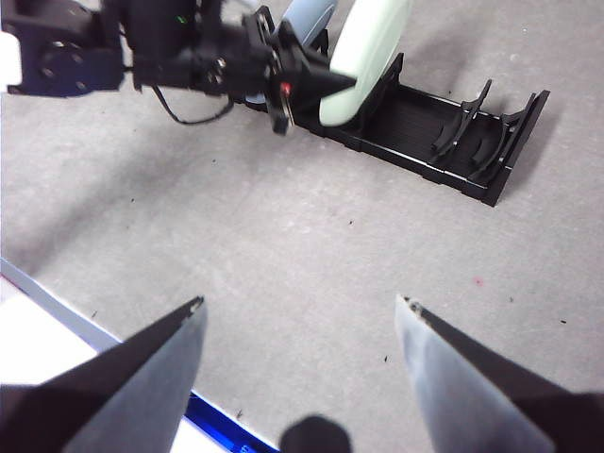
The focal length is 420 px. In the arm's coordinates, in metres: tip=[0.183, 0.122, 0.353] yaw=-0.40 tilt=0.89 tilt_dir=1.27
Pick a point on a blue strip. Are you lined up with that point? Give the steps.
Blue strip: pixel (217, 424)
Going straight down, the gripper lands at: (345, 417)
Gap right in the picture: about -0.135 m
Gap up in the picture: about -0.005 m
Picture right, in the arm's axes = (cos(yaw), sin(yaw)) = (cos(-0.40), sin(-0.40)) = (0.921, -0.389)
Picture up, in the arm's axes = (-sin(yaw), cos(yaw)) = (0.389, 0.921)
Move = gap right * picture right + gap up * picture up = -0.135 * (0.921, -0.389) + (-0.005) * (0.389, 0.921) = (-0.126, 0.048) m
Goal = tip + move = (0.183, 0.122) + (-0.126, 0.048) = (0.057, 0.170) m
Distance to move = sqrt((-0.126)^2 + 0.048^2) = 0.135 m
Lined up (within 0.02 m)? 0.135 >= 0.02, so no
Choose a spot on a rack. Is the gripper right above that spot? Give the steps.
Rack: pixel (453, 142)
Going straight down, the gripper lands at: (345, 417)
Gap right in the picture: about 0.139 m
Gap up in the picture: about 0.294 m
Picture right, in the arm's axes = (cos(yaw), sin(yaw)) = (cos(-0.40), sin(-0.40)) = (0.921, -0.389)
Picture up, in the arm's axes = (-sin(yaw), cos(yaw)) = (0.389, 0.921)
Move = gap right * picture right + gap up * picture up = 0.139 * (0.921, -0.389) + 0.294 * (0.389, 0.921) = (0.242, 0.217) m
Goal = tip + move = (0.183, 0.122) + (0.242, 0.217) = (0.425, 0.339) m
Distance to move = sqrt(0.242^2 + 0.217^2) = 0.325 m
Lined up (within 0.02 m)? 0.325 >= 0.02, so no
